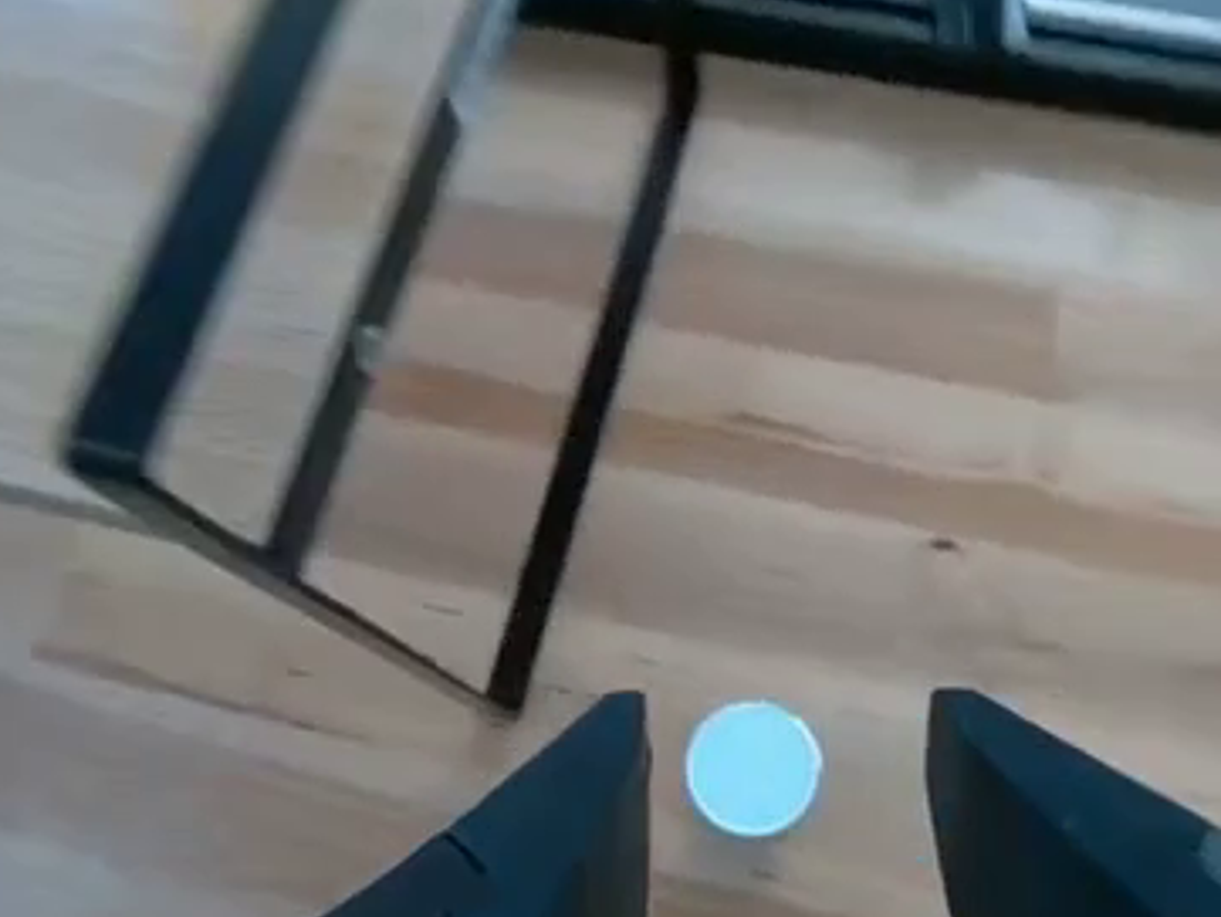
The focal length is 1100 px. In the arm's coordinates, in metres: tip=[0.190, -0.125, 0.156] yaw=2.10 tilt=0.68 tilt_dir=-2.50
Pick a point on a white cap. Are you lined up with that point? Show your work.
White cap: pixel (752, 746)
Spot straight below the gripper: (809, 816)
Gap right in the picture ≈ -0.011 m
Gap up in the picture ≈ 0.013 m
Picture right, in the arm's axes = (cos(yaw), sin(yaw)) = (cos(2.10), sin(2.10)) = (-0.505, 0.863)
Picture up, in the arm's axes = (-sin(yaw), cos(yaw)) = (-0.863, -0.505)
Move = gap right · picture right + gap up · picture up = -0.011 · (-0.505, 0.863) + 0.013 · (-0.863, -0.505) = (-0.006, -0.016) m
Target = tip + move = (0.190, -0.125) + (-0.006, -0.016) = (0.184, -0.141) m
Distance to move = √((-0.006)² + (-0.016)²) = 0.017 m
Lined up (within 0.02 m)? 0.017 < 0.02, so yes
